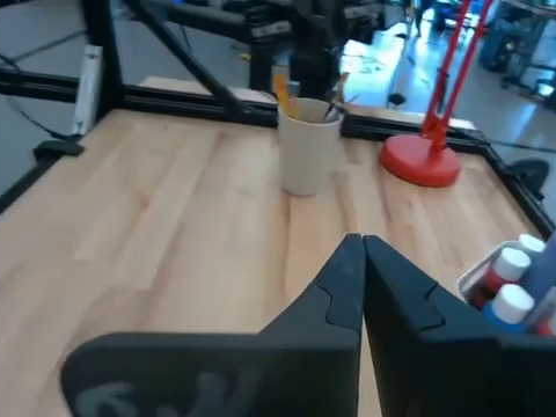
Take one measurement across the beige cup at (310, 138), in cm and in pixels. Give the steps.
Actual span ≈ 13.5 cm
Opposite edges: (310, 99), (310, 195)
Span in pixels = 195 - 99 = 96 px
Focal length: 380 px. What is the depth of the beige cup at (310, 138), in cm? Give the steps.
Distance from the camera = focal length * actual span / span in pixels = 380 * 13.5 / 96 = 53.4 cm
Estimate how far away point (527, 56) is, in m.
4.650
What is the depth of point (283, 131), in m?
0.498
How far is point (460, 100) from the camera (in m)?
3.823
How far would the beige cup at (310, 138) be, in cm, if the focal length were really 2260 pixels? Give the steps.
Distance from the camera = focal length * actual span / span in pixels = 2260 * 13.5 / 96 = 317.8 cm
